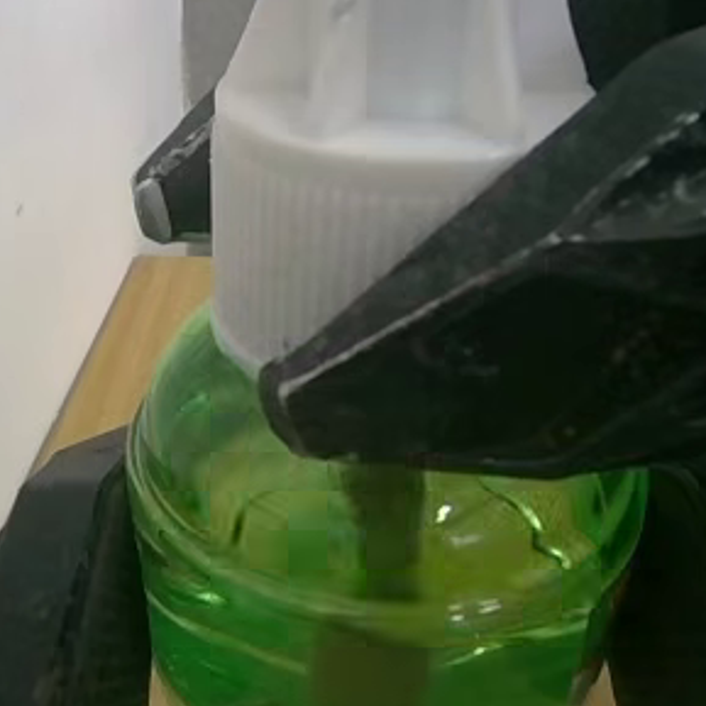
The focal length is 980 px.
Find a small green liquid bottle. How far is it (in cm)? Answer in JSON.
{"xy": [377, 636], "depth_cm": 6.7}
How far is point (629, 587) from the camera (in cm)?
7.9
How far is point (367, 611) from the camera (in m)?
0.066
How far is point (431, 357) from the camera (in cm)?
5.6
